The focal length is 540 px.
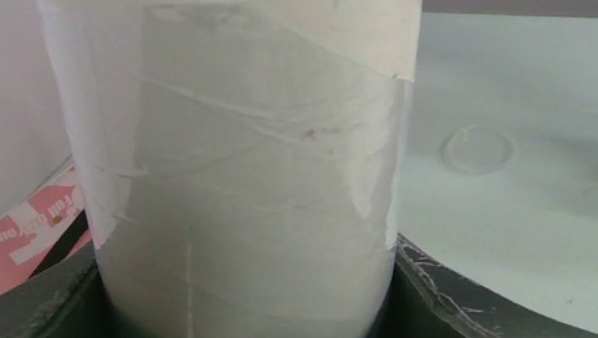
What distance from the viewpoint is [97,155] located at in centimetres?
8.1

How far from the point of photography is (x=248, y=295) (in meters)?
0.09

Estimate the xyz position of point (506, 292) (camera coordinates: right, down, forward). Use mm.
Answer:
(166, 99, 440)

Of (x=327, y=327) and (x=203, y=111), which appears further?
(x=327, y=327)

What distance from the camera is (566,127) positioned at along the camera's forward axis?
0.55 m

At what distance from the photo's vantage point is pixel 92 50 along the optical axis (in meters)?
0.07

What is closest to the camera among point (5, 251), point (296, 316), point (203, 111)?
point (203, 111)

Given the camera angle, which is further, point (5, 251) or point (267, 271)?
point (5, 251)

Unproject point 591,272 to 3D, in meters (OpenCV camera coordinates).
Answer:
(0.230, 0.082, 0.436)

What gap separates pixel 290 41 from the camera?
6.9cm

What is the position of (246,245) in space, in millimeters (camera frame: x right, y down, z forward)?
(-8, 12, 82)

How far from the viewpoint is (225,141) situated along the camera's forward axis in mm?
74

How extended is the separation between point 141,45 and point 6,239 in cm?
64.4

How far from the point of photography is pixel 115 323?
0.11 metres

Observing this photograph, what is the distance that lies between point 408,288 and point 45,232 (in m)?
0.60

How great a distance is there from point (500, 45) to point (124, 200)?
0.68 meters

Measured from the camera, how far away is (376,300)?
0.341ft

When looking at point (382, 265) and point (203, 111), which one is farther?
point (382, 265)

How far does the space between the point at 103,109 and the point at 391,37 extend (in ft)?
0.14

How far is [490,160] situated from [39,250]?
0.50 meters

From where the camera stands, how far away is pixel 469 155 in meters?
0.56

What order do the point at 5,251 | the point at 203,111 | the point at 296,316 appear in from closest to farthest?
the point at 203,111 → the point at 296,316 → the point at 5,251
